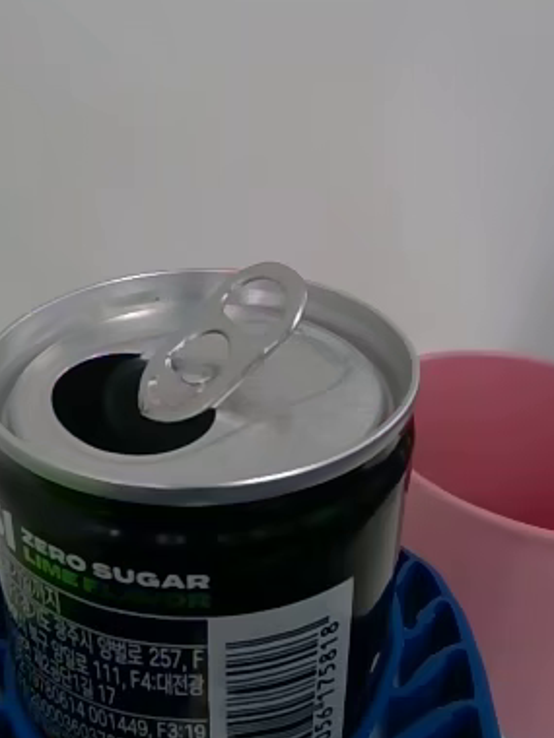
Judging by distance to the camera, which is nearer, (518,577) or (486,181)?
(518,577)

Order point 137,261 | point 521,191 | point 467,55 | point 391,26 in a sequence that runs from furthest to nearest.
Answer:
1. point 521,191
2. point 467,55
3. point 391,26
4. point 137,261

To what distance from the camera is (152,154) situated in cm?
35.0

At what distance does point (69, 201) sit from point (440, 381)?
0.799ft

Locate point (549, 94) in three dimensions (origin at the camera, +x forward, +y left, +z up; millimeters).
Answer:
(676, -239, 243)

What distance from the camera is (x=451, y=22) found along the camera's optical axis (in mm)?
509

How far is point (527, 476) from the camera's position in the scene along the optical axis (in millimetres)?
482

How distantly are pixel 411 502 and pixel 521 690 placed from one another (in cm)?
9.7

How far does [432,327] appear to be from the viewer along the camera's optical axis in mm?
659

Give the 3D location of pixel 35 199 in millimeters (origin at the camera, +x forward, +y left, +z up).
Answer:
(310, 101, 71)

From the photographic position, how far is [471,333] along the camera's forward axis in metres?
0.73

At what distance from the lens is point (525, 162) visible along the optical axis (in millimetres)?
688

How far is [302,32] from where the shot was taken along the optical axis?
1.308ft

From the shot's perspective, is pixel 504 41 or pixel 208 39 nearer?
pixel 208 39

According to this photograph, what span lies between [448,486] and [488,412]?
5.5 centimetres

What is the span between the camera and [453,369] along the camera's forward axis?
0.46 metres

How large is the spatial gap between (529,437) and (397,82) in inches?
9.33

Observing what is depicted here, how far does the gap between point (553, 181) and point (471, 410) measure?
1.249ft

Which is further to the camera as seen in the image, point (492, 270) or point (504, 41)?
point (492, 270)

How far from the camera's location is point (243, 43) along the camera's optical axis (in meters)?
0.37

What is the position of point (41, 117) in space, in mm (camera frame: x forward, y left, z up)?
(298, 96, 103)

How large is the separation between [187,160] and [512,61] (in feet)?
1.15

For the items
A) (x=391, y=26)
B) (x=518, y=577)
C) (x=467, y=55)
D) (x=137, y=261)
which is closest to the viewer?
(x=518, y=577)
